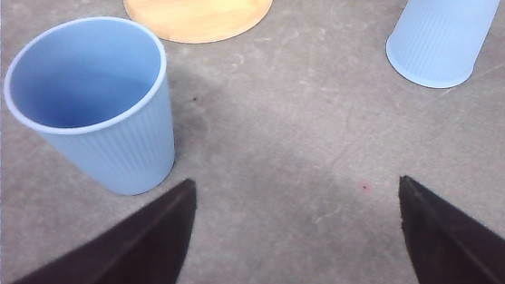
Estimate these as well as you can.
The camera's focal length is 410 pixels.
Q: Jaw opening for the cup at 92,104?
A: 109 millimeters
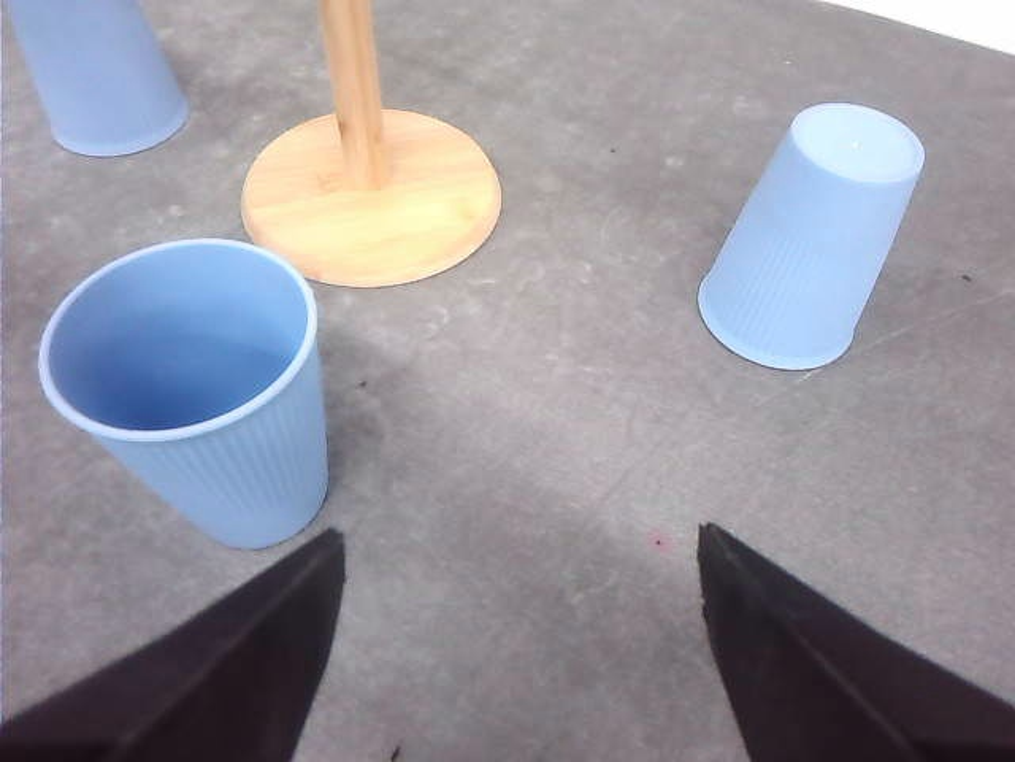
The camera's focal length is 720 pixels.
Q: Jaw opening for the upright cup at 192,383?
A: 108 millimeters
